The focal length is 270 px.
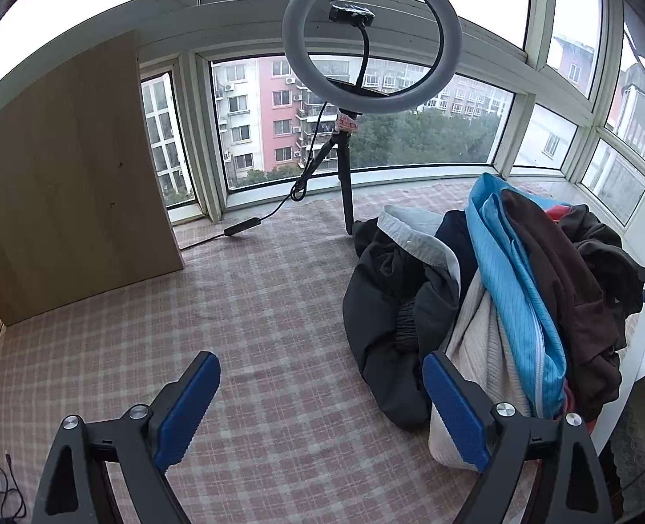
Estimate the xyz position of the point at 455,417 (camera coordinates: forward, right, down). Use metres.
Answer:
(0.075, 0.046, 0.053)

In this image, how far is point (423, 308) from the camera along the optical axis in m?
0.27

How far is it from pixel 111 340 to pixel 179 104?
0.41 meters

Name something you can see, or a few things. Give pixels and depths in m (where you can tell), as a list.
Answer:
- pale wooden panel (63, 184)
- black tripod (344, 169): 0.467 m
- curved white-framed bay window (365, 122)
- pink plaid cloth (254, 331): 0.368 m

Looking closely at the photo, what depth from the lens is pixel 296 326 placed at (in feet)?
1.24

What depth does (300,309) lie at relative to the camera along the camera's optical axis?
0.40m

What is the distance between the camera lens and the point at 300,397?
308 millimetres

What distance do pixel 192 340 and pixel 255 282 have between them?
13.6 cm

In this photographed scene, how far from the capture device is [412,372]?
0.927ft

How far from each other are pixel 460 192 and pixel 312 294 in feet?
1.74

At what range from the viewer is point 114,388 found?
27.8 centimetres

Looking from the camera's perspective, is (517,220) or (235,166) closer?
(517,220)

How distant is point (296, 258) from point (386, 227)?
0.574ft

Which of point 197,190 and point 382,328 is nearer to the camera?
point 382,328

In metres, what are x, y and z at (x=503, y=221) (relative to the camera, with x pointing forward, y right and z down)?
(0.281, 0.223, -0.052)

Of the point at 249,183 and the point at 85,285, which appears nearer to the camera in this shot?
the point at 85,285

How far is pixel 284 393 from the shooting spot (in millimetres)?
310

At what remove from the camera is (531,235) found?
0.26m
